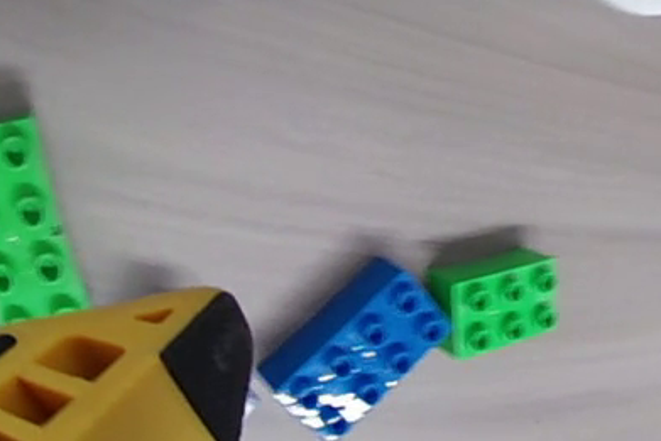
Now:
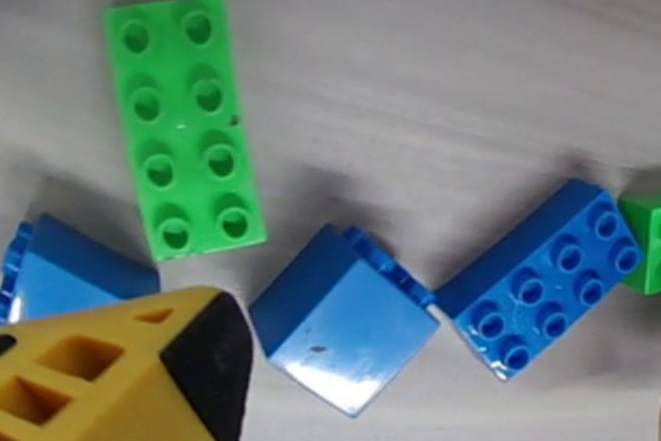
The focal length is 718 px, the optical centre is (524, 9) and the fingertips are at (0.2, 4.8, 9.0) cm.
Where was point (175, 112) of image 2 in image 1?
[6, 227]
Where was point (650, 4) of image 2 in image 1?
[443, 85]
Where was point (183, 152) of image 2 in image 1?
[18, 261]
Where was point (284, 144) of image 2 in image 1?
[106, 242]
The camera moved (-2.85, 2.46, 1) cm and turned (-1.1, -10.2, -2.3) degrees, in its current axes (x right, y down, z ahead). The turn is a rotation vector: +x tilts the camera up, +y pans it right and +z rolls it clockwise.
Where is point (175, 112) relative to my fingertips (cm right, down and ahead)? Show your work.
Same point in image 1: (6, 227)
Lens distortion: too large to triangulate
Depth by eye ~ 15.3 cm
Right of the camera ~ -8.3 cm
Down from the camera ~ 2.5 cm
From the fingertips = (right, down, depth) - fingertips = (-8.3, 2.5, 15.3) - (0.2, 4.8, 9.0) = (-8.5, -2.3, 6.3) cm
Would the fingertips close on that exact spot? no
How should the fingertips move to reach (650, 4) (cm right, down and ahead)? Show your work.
Same point in image 1: (443, 85)
Lens distortion: small
Corrected for the turn = (443, 85) rotated by (1.1, 10.2, 2.3) degrees = (569, 70)
Parallax in x = 569 - 650 = -81 px
Pixels from centre = 569 - 524 = 45 px
Depth = (focal length * move right - pixels from centre * move ahead) / parallax = (718 * (-2.85) - 45 * 1) / (-81) = (-2046.3 - 45) / (-81) = -2091.3 / (-81) = 25.8 cm
Right of the camera = (x - centre x) * depth / focal length = (650 - 524) * 25.8 / 718 = 4.5 cm
Down from the camera = (y - centre y) * depth / focal length = (4 - 9) * 25.8 / 718 = -0.2 cm
From the fingertips = (right, down, depth) - fingertips = (4.5, -0.2, 25.8) - (0.2, 4.8, 9.0) = (4.3, -5.0, 16.8) cm
Would the fingertips close on that exact spot? no
